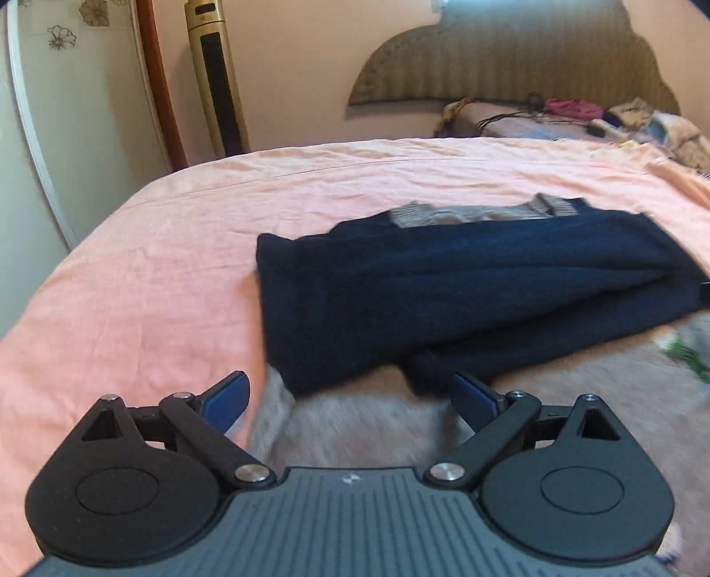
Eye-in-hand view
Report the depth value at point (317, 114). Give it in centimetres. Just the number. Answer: 113.2
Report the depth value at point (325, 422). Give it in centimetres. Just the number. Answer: 14.1
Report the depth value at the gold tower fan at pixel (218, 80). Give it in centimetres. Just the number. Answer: 84.4
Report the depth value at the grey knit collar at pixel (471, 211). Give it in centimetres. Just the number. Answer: 29.4
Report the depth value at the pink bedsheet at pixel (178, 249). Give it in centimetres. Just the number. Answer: 30.2
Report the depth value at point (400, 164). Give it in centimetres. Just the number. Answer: 41.9
